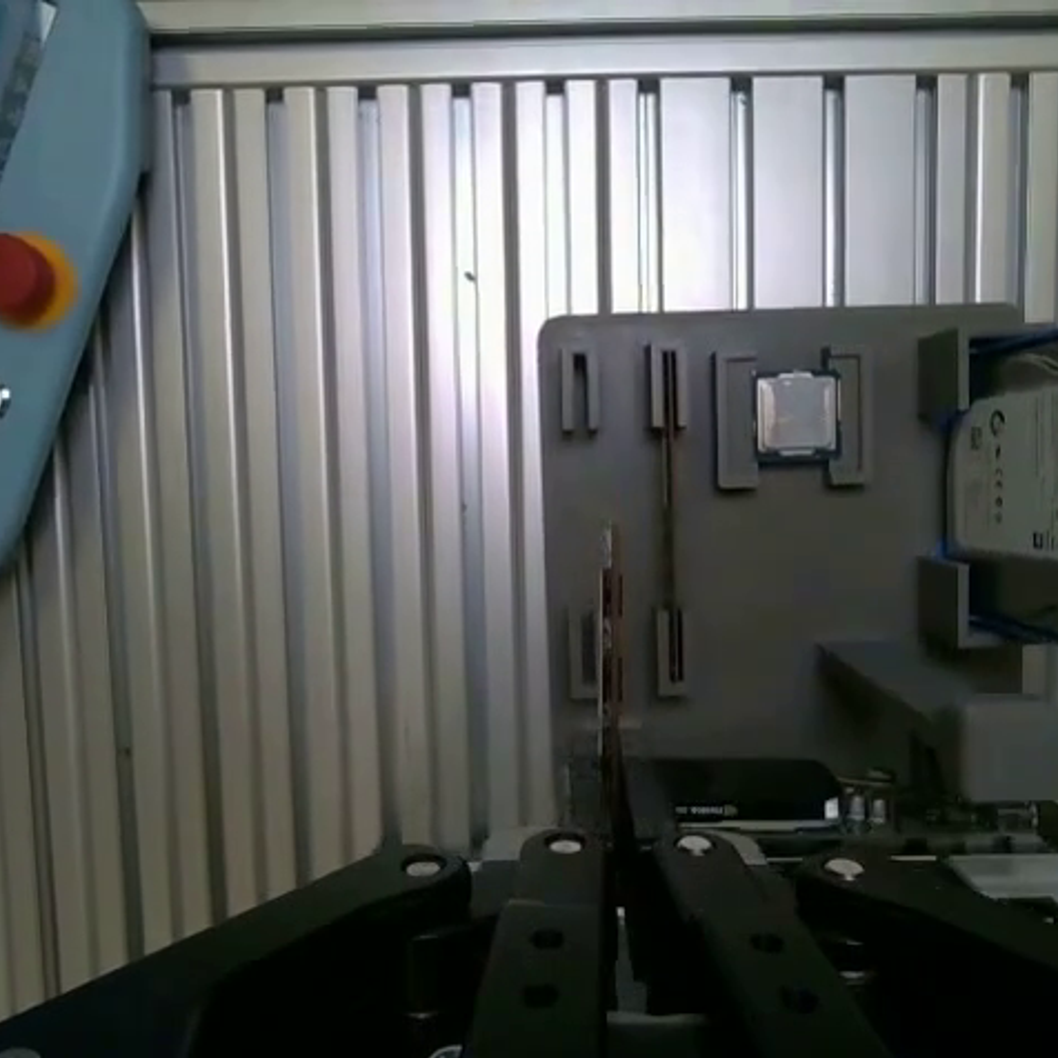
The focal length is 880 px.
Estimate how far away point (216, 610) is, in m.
0.385
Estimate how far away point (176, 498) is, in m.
0.380
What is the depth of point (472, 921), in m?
0.109
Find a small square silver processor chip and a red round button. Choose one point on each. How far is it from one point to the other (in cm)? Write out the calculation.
Small square silver processor chip: at (799, 398), depth ≈ 35.7 cm
Red round button: at (7, 276), depth ≈ 32.2 cm
Gap in the image plane ≈ 30.5 cm
Depth gap = 35.7 − 32.2 = 3.5 cm
Total distance = √(gap in the image plane² + depth gap²) = √(30.5² + 3.5²) = 30.7 cm
